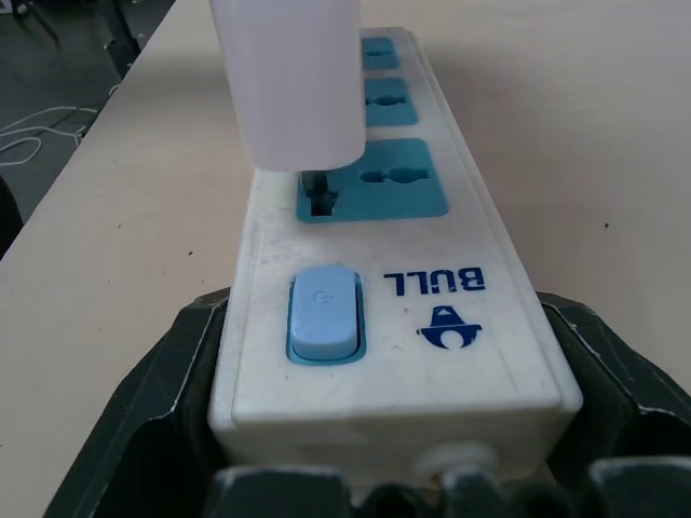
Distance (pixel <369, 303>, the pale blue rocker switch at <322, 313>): 9 mm.
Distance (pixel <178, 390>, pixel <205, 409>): 5 mm.
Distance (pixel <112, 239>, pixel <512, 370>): 136 mm.
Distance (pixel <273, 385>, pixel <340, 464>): 17 mm.
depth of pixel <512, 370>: 64 mm.
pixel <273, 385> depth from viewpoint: 63 mm.
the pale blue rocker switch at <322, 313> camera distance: 68 mm.
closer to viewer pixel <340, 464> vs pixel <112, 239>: Pixel <340, 464>.
